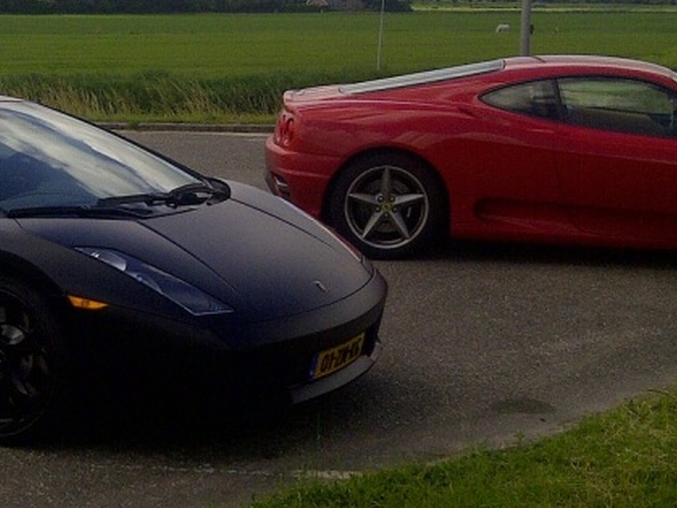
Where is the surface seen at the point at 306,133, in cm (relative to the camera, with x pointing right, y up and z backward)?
(-21, 77, -908)

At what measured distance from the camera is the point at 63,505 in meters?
4.63

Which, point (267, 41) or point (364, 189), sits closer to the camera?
point (364, 189)

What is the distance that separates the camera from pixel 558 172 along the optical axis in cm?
886

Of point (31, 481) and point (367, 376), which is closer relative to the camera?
point (31, 481)

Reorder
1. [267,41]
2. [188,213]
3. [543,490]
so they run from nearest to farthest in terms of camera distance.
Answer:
[543,490], [188,213], [267,41]

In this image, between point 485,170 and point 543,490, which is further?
point 485,170

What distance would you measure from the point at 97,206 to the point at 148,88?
2258 centimetres

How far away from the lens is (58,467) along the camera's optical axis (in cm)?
501

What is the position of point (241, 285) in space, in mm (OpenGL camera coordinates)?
(-362, -117, -5287)

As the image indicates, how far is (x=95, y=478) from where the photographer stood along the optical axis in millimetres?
4909

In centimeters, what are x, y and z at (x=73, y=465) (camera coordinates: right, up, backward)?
(-94, -75, -503)

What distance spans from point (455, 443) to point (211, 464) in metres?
0.94

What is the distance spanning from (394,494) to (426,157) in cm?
466

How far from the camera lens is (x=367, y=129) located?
29.5 feet

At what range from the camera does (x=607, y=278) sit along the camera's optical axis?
8.73 meters

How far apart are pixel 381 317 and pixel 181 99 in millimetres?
20897

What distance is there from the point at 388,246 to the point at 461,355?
235 centimetres

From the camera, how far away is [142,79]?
101 ft

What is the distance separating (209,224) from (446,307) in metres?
2.39

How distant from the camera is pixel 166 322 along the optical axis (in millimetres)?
5026

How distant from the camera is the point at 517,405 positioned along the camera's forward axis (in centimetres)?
598

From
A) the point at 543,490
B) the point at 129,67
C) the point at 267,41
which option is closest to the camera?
the point at 543,490
